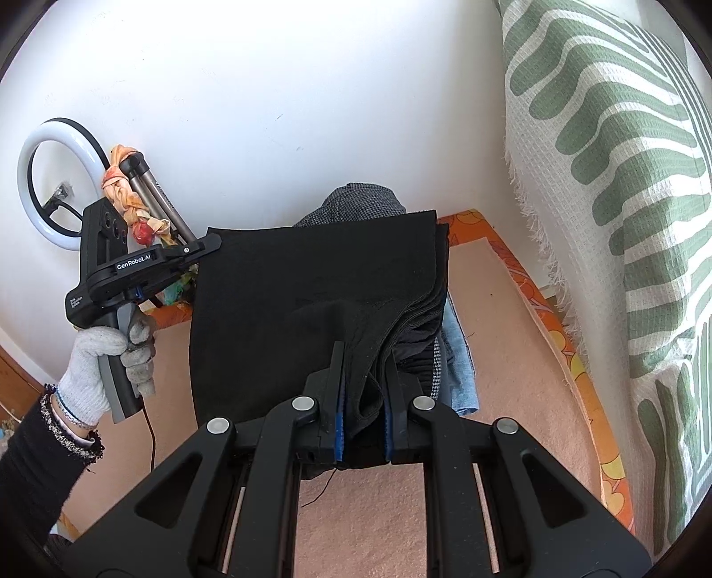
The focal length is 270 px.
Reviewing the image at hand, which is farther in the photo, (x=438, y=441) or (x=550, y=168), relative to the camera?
(x=550, y=168)

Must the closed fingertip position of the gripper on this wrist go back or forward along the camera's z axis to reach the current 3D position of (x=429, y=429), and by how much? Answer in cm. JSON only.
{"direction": "back", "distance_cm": 6.1}

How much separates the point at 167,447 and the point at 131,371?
18.9 centimetres

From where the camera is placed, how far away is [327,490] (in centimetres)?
21.2

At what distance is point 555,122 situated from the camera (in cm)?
20.6

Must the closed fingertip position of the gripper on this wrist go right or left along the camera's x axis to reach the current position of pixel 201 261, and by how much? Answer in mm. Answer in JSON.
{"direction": "left", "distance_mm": 160}

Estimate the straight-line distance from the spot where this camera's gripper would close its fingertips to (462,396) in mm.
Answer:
138

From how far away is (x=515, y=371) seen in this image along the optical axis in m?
0.24

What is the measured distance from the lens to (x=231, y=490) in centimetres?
5.1

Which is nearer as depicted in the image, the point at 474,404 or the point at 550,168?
the point at 474,404

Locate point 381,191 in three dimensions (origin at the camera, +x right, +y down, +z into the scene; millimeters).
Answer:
(25, -94, 278)

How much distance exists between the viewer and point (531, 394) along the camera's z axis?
22.2 centimetres

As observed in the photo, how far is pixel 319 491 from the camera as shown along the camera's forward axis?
0.21m

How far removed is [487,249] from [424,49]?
0.30m

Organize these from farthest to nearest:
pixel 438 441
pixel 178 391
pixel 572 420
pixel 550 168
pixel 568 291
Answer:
1. pixel 178 391
2. pixel 568 291
3. pixel 550 168
4. pixel 572 420
5. pixel 438 441

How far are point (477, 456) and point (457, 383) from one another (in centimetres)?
17.5

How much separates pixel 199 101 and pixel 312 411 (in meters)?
0.40

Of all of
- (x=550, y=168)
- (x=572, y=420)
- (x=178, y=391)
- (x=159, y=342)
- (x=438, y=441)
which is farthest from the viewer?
(x=159, y=342)

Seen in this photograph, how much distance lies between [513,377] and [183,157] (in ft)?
1.69

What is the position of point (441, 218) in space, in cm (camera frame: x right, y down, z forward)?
(14.7, -10.9, 45.3)

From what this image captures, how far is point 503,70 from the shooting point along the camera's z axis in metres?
0.27

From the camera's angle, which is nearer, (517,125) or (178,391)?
(517,125)

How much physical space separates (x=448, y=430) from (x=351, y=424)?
3.7 cm

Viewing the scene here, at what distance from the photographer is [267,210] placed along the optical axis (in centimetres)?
40.8

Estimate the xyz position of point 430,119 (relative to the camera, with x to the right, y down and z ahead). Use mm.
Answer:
(105, -231, 333)

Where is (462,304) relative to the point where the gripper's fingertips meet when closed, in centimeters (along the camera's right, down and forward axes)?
(12.9, -0.8, 19.4)

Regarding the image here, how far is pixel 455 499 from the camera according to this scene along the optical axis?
41 millimetres
